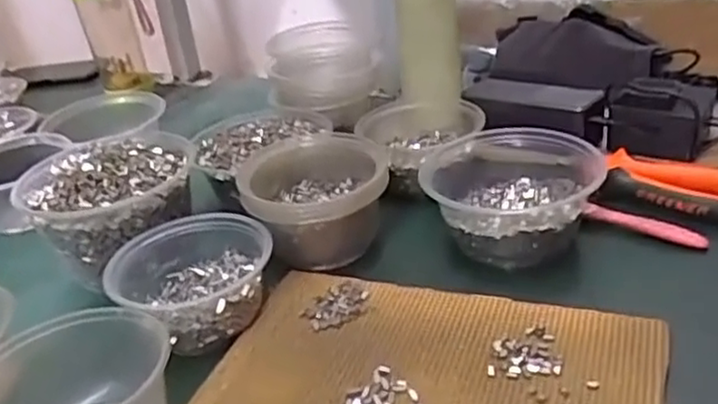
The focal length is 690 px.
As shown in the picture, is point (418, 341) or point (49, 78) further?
point (49, 78)

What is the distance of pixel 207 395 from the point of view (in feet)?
1.376

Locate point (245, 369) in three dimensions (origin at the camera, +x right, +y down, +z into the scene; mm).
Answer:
(-72, 105, 434)

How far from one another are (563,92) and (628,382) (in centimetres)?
32.2

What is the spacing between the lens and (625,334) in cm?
42.0

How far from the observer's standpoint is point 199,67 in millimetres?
983

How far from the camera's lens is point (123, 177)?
1.748 ft

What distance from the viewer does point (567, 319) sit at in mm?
433

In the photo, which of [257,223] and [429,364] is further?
[257,223]

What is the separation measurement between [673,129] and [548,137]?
118 millimetres

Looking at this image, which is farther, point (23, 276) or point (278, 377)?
point (23, 276)

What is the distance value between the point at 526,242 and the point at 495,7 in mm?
394

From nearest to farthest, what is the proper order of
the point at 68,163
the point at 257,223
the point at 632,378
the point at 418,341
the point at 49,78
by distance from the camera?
the point at 632,378, the point at 418,341, the point at 257,223, the point at 68,163, the point at 49,78

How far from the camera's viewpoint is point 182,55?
38.09 inches

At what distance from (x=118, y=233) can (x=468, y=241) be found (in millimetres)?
259

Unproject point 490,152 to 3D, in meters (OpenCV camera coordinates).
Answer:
(0.122, -0.046, 0.636)

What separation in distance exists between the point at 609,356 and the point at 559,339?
30 millimetres

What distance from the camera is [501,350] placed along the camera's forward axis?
419 mm

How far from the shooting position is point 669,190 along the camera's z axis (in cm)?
53.6

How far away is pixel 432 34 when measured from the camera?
68.5 centimetres

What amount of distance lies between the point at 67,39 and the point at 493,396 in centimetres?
107.2

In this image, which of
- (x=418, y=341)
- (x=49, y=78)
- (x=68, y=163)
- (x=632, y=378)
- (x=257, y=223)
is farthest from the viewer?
(x=49, y=78)

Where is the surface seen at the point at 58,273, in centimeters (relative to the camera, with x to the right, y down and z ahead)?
(-24.9, 5.9, 56.9)
